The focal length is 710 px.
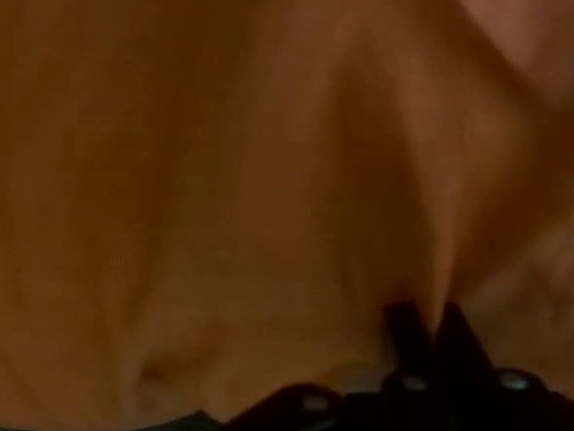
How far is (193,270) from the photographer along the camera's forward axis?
180 millimetres

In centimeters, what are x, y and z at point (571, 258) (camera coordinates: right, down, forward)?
(6.5, 1.0, 16.2)

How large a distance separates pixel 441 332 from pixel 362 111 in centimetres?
5.2

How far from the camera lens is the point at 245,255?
0.577 ft

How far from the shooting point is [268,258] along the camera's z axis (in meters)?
0.175

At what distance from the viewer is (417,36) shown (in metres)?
0.157

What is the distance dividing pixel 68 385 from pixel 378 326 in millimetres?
98

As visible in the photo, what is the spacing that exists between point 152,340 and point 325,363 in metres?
0.047

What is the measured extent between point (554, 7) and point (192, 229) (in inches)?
3.83

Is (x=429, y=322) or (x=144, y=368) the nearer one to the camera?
(x=429, y=322)

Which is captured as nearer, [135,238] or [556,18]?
[556,18]

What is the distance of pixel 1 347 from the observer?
0.688ft

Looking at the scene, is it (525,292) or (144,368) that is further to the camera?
(144,368)

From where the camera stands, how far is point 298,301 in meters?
0.179

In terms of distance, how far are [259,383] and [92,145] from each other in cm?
7.6

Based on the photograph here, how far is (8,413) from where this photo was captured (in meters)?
0.227

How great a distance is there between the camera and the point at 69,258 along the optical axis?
19.1 cm

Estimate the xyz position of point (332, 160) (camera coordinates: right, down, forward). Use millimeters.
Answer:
(11, -13, 166)

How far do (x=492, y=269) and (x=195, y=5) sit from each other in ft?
0.302

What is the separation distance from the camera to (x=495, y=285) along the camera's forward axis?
0.542 ft

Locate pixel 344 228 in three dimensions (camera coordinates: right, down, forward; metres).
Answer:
(0.014, 0.003, 0.171)
